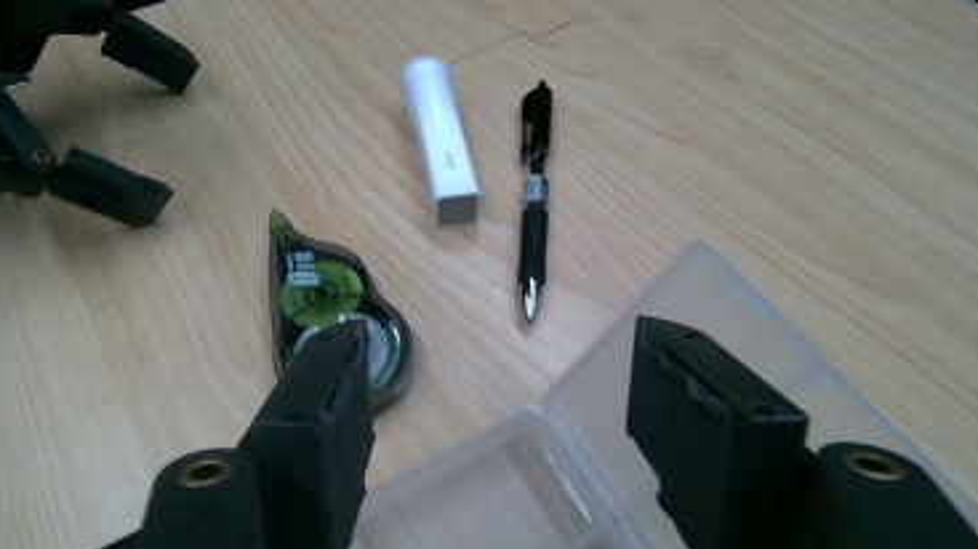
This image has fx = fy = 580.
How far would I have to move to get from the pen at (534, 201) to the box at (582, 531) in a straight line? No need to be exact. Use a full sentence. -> The estimated distance from the box at (582, 531) to the pen at (534, 201) is 14 centimetres.
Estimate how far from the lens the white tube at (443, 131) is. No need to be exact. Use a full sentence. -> From where the picture was taken, the white tube at (443, 131) is about 26 centimetres away.
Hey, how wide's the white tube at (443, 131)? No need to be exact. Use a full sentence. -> Width-wise, the white tube at (443, 131) comes in at 2 centimetres.
